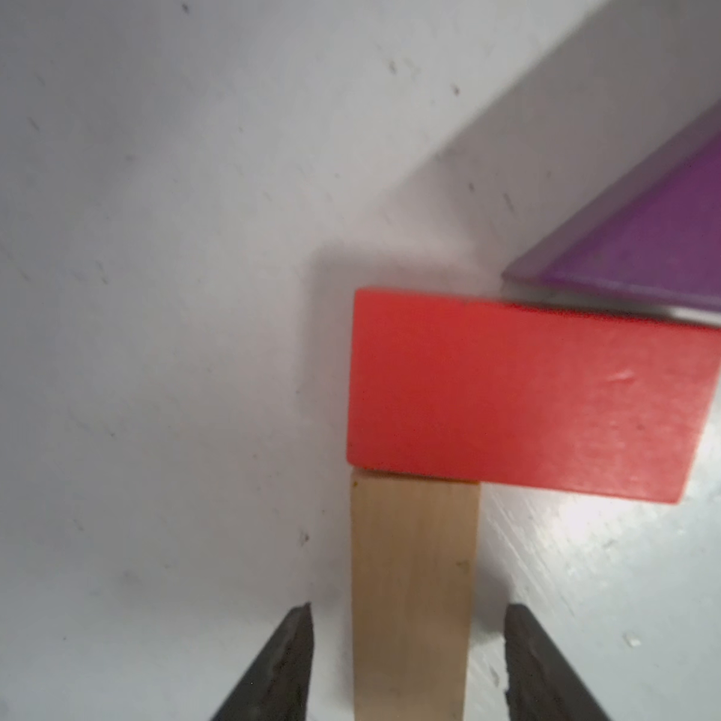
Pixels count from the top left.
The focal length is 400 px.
Under 40mm from my fingertips to the red block @ (526, 395)?
Options: No | Yes
No
Find the distance between the tan block @ (411, 593) and the camera.
Options: 44mm | 82mm | 24mm | 13mm
82mm
How far do I shift left or right to line up with the tan block @ (411, 593)?
7mm to the right
Which direction along the image's vertical axis must the gripper shift to point at the tan block @ (411, 593)?
Options: up | down
up
